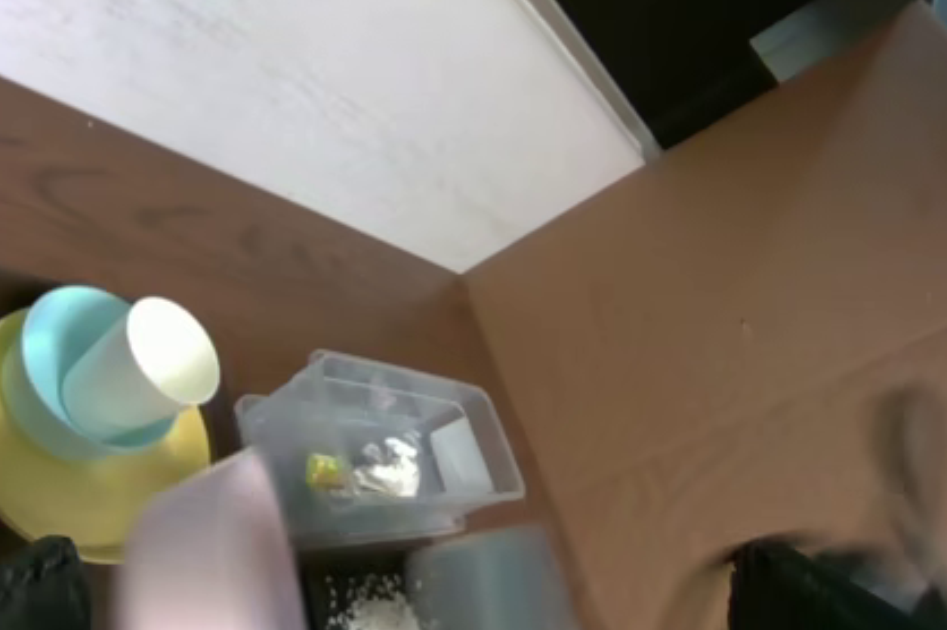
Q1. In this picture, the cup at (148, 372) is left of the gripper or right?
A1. Left.

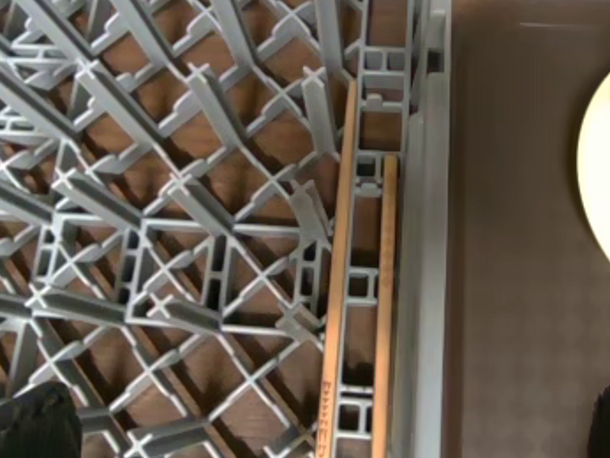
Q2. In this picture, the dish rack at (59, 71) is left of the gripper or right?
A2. Left.

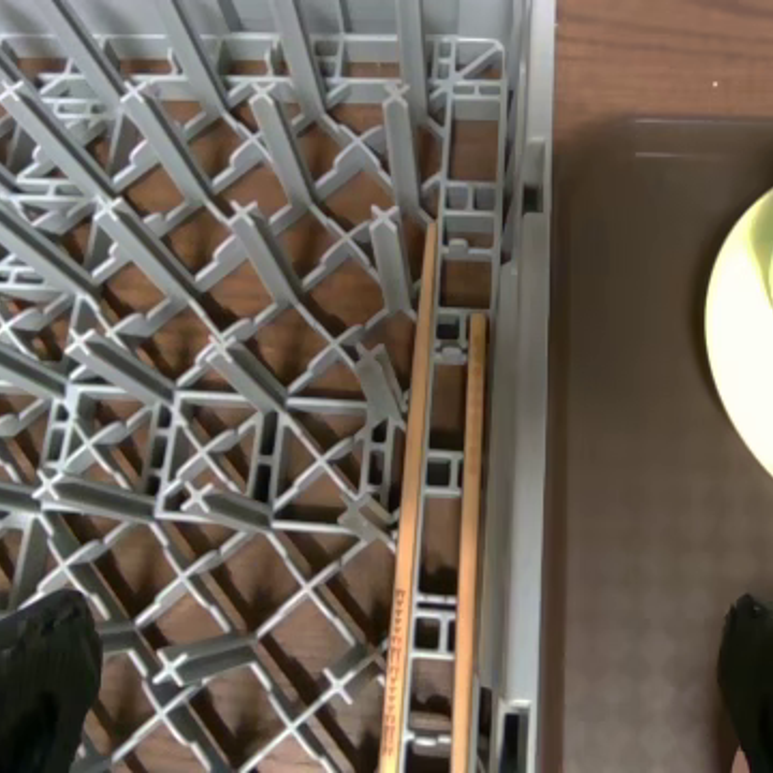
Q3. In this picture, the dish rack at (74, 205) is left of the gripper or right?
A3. Left.

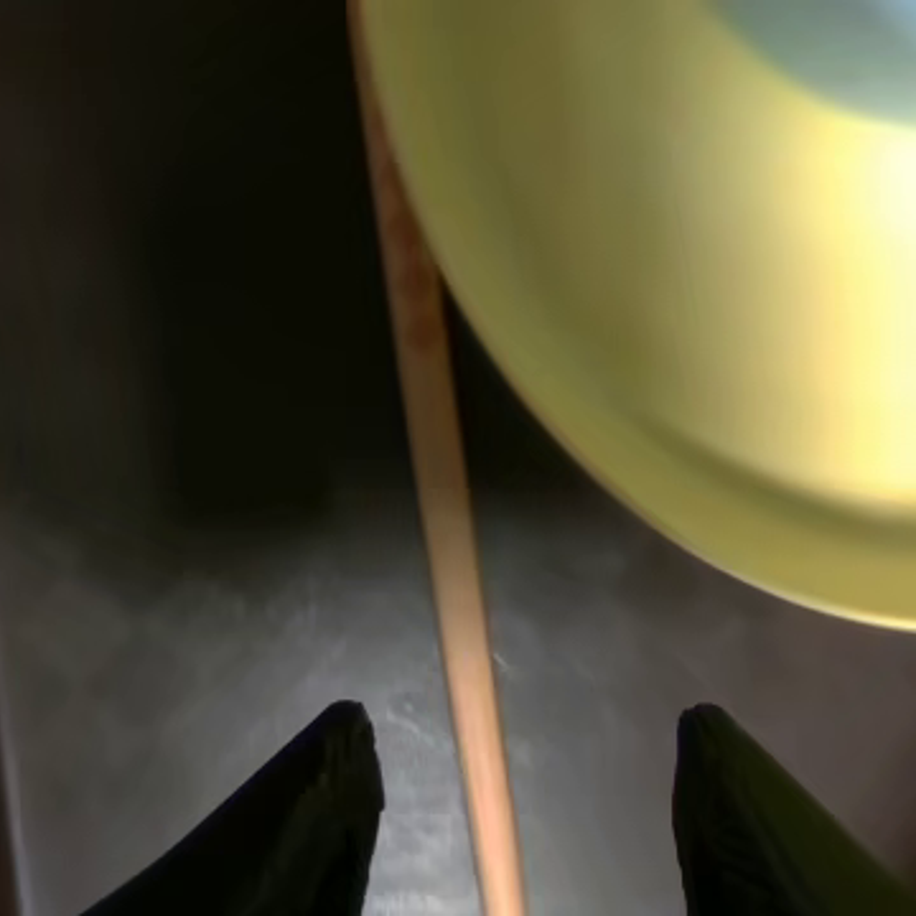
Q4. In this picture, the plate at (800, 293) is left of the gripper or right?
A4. Right.

